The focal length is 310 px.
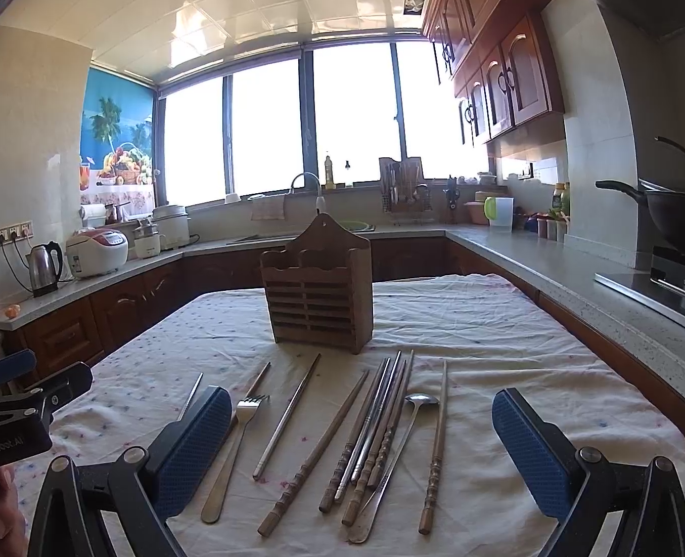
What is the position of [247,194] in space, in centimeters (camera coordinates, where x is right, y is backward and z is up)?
(-72.2, -224.5, 64.3)

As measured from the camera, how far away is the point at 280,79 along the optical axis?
2026 mm

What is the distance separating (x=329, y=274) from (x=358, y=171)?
186.8 cm

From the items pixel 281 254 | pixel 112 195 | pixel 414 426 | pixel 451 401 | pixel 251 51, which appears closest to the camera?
pixel 414 426

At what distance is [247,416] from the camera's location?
0.925 ft

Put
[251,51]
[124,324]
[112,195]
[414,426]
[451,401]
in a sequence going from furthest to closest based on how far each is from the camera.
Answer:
[251,51] → [112,195] → [124,324] → [451,401] → [414,426]

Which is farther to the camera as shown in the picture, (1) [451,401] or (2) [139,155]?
(2) [139,155]

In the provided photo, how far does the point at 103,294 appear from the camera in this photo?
1008mm

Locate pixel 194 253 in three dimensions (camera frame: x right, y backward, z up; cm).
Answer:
(-82.3, -159.9, 14.9)

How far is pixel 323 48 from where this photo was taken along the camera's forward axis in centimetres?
192.0

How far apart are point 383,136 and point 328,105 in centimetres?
47.0

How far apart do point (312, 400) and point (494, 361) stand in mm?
220

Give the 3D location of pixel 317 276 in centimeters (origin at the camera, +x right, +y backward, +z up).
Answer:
(-3.3, -40.7, 0.2)

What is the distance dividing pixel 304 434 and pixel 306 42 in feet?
8.419

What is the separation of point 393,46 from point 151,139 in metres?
2.071

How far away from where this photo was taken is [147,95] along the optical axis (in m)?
1.925

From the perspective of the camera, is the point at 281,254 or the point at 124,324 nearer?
the point at 281,254

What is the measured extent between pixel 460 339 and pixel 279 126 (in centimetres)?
220.3

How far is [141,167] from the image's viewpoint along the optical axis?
200.8 cm

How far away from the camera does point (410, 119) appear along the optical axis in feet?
6.548

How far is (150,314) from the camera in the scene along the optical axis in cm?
130.6

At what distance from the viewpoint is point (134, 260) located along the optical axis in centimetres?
149.7
